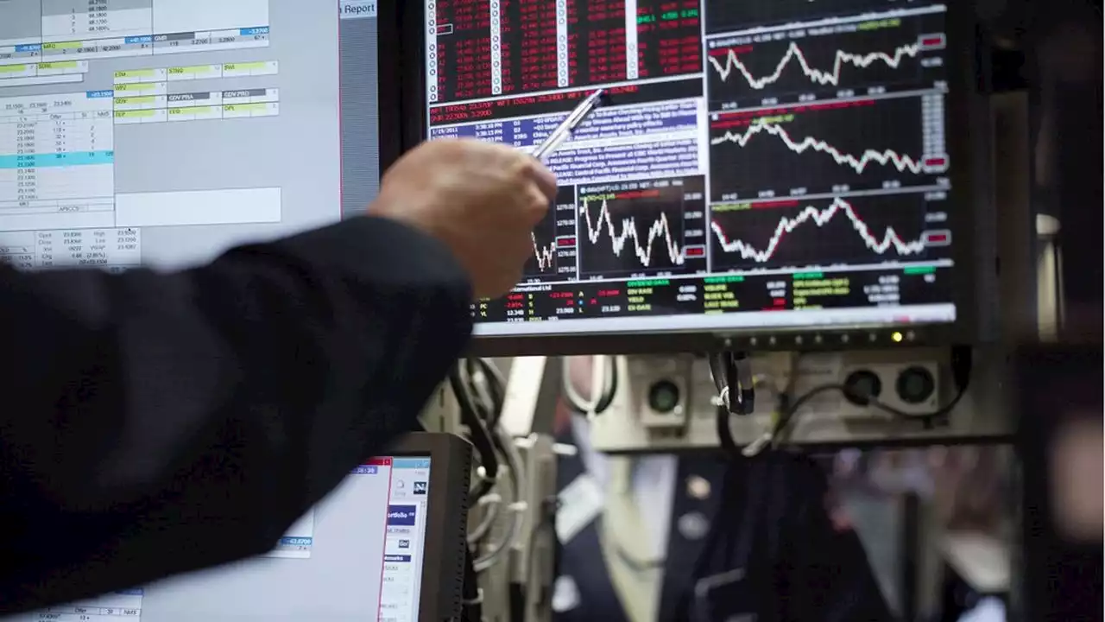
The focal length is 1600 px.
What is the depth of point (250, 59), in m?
1.166
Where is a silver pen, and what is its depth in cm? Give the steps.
Pixel: (569, 125)
Edge pixels: (537, 158), (603, 90)
Size in pixels = √((603 - 537)² + (158 - 90)²) = 95 px
Real size ≈ 6.4 cm
Distance from the camera = focal length × real size / size in pixels = 1600 × 6.4 / 95 = 107.8 cm
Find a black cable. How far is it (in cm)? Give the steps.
Pixel: (476, 435)
Edge pixels: (456, 365), (489, 491)
Size in pixels = √((489 - 456)² + (491 - 365)²) = 130 px
Real size ≈ 9.8 cm
Distance from the camera = focal length × real size / size in pixels = 1600 × 9.8 / 130 = 120.6 cm
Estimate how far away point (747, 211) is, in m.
1.051
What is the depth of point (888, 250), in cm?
102.2
